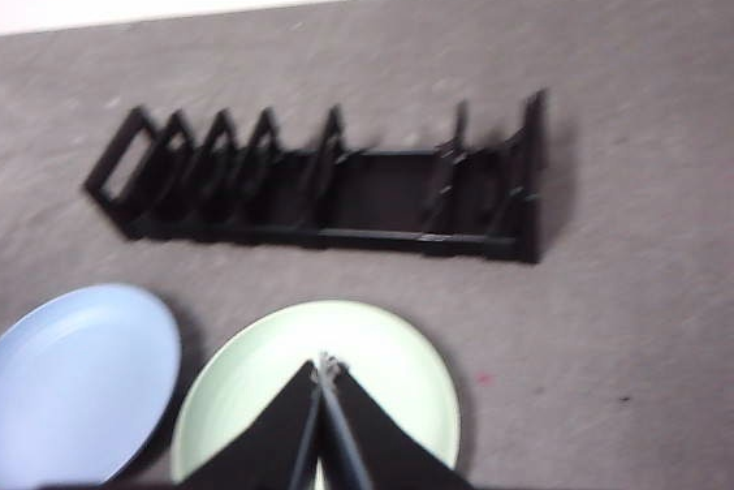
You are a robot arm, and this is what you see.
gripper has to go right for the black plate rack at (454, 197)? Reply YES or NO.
YES
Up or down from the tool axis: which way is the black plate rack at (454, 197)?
down
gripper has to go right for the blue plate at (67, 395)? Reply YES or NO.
NO
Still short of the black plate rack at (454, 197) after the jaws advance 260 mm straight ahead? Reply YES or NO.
YES
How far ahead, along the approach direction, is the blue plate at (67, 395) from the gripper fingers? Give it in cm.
31.0 cm
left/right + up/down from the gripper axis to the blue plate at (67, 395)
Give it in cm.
22.1 cm to the left and 21.6 cm down
